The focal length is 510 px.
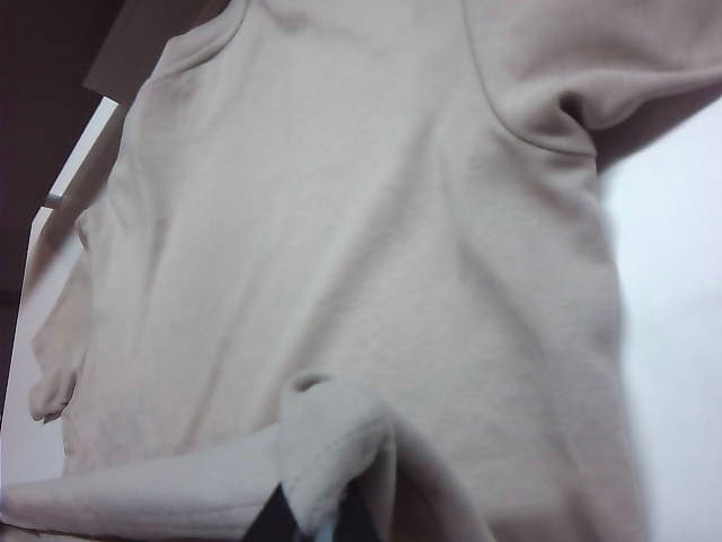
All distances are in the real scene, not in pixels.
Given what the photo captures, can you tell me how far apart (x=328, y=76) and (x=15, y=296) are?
11.064 feet

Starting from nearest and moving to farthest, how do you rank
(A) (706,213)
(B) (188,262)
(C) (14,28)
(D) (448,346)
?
(A) (706,213)
(D) (448,346)
(B) (188,262)
(C) (14,28)

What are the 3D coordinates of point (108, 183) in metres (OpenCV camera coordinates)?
(-0.267, -0.088, 0.532)

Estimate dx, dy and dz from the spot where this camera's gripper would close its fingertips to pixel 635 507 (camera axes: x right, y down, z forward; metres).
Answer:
(0.076, 0.023, 0.034)

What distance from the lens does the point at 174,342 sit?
14.37 inches

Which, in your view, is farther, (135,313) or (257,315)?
(135,313)

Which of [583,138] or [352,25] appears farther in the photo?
[352,25]

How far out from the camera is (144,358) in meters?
0.399

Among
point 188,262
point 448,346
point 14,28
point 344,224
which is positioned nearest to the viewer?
point 448,346

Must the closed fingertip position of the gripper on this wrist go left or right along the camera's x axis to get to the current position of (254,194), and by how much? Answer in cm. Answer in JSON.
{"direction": "left", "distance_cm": 6.1}

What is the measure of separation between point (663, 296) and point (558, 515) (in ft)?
0.217

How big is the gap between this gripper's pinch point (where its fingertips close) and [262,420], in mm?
170

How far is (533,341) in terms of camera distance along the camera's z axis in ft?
0.514

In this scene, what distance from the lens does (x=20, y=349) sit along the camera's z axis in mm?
798

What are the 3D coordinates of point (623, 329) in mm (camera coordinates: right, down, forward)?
(70, 16, 142)

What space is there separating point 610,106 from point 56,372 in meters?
0.611

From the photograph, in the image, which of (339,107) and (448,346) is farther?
(339,107)

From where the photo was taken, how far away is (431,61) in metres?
0.221

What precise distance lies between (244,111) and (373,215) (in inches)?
6.85

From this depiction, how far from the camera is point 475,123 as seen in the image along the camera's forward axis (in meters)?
0.190

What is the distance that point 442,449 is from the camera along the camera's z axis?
177 millimetres

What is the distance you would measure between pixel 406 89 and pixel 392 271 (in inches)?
3.27

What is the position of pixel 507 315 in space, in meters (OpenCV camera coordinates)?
(0.045, 0.015, 0.166)

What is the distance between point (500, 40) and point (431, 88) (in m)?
0.042

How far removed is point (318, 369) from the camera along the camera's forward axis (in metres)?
0.236

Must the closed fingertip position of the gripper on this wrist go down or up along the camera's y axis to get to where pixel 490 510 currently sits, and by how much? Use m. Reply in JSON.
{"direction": "down", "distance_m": 0.037}

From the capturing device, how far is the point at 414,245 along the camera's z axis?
0.205 meters
